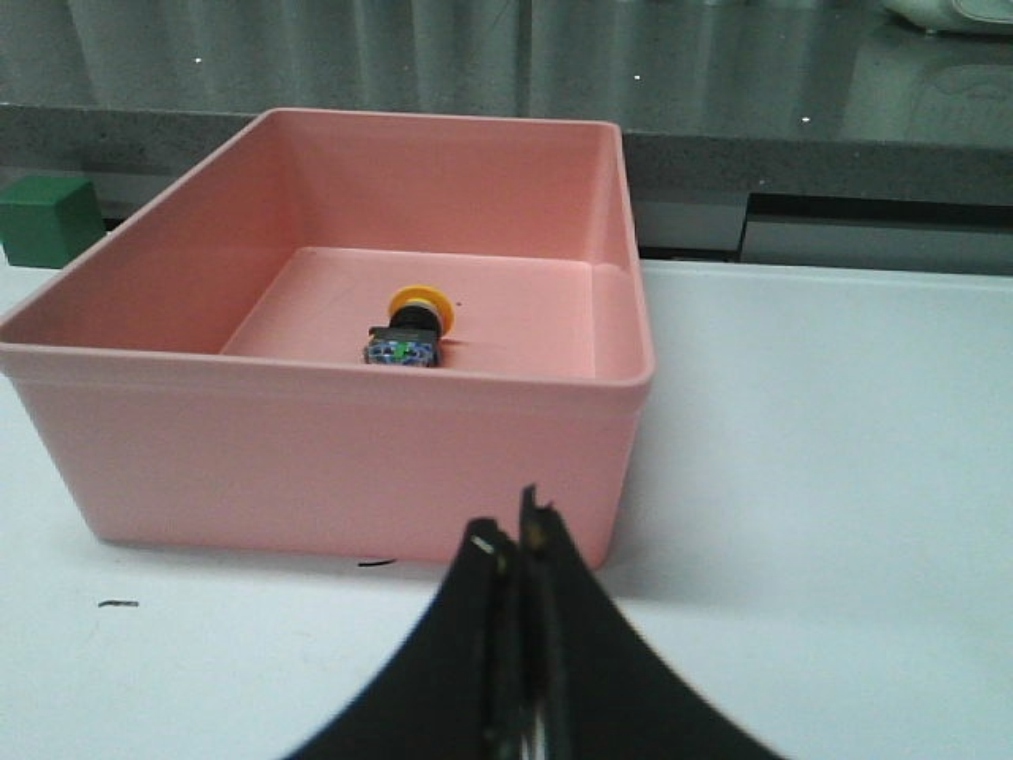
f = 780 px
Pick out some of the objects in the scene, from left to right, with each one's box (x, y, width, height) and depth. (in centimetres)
1. pink plastic bin: [0, 109, 654, 456]; 27.4 cm
2. green block: [0, 176, 106, 93]; 53.2 cm

